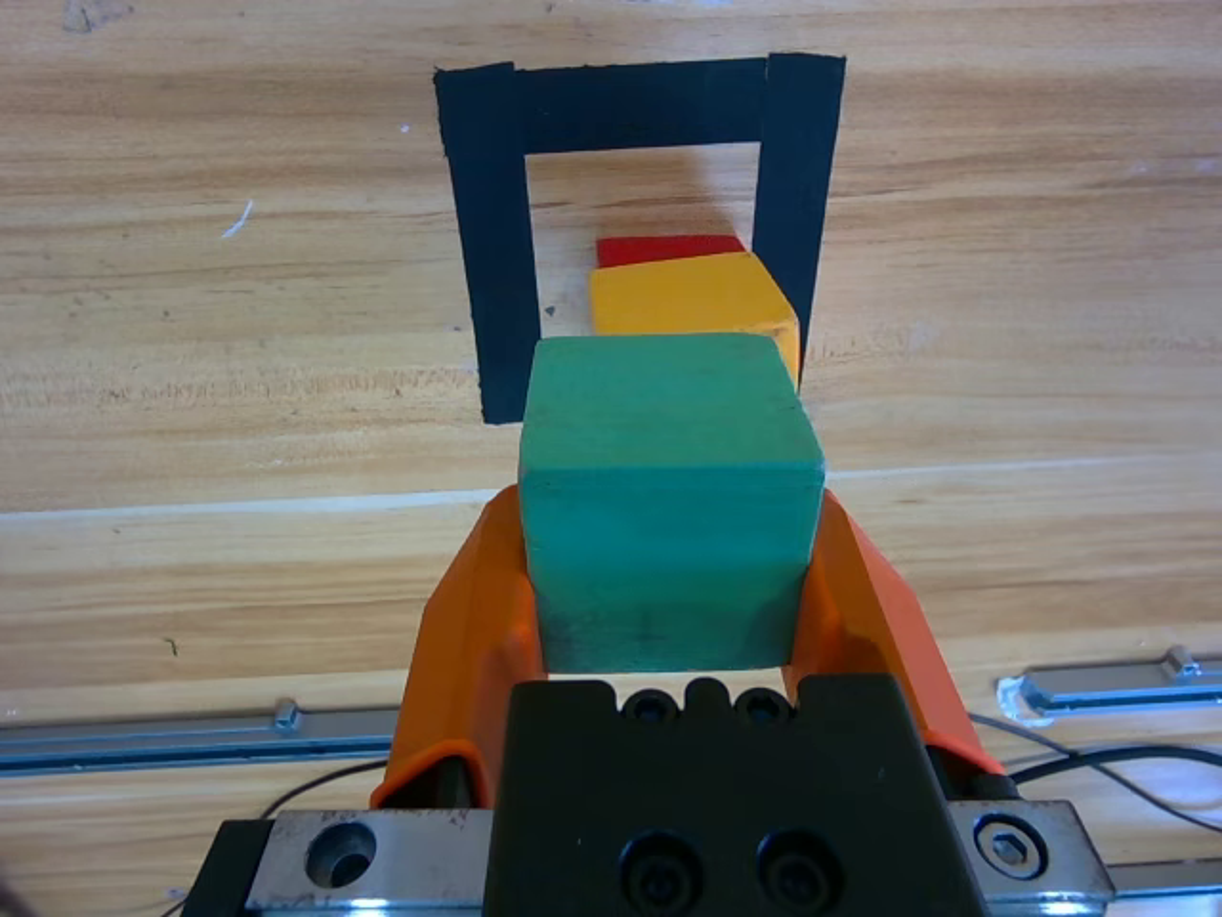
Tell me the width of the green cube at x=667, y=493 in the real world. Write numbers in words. four centimetres
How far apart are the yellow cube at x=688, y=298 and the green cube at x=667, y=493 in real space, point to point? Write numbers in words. seven centimetres
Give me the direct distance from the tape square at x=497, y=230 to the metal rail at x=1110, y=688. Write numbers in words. thirty-two centimetres
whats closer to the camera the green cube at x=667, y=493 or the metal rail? the green cube
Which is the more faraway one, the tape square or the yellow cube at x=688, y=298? the tape square
